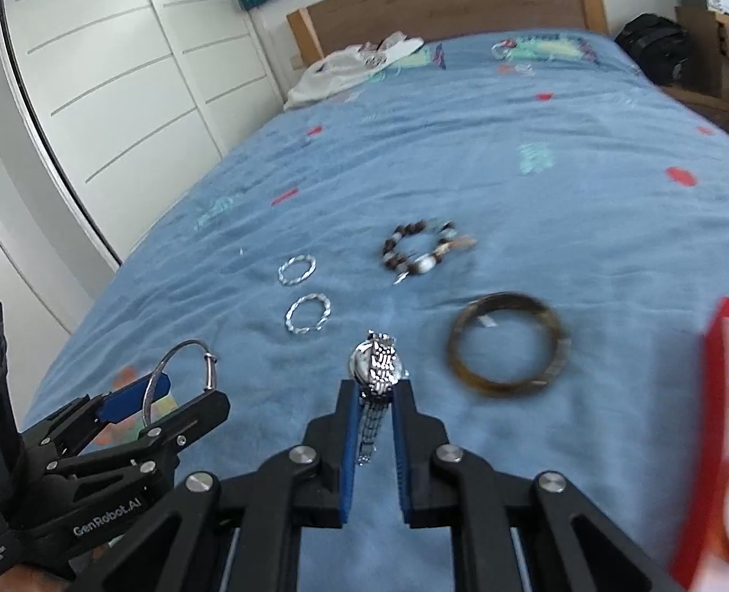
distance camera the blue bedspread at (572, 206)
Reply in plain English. The blue bedspread at (572, 206) is at a depth of 26.8 cm.
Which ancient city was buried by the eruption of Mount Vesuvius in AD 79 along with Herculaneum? Pompeii was buried along with Herculaneum in that eruption.
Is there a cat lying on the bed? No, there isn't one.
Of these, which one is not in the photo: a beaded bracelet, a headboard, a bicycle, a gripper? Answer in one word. Bicycle
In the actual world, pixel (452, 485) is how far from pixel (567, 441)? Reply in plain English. Measured in 3D, the distance from pixel (452, 485) to pixel (567, 441) is 11.2 cm.
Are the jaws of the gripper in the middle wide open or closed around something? Closed around something
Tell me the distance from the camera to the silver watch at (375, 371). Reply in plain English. Measured from the camera, the silver watch at (375, 371) is 12.6 cm away.
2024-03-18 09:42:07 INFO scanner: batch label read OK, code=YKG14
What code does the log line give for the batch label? The log line gives the code YKG14.
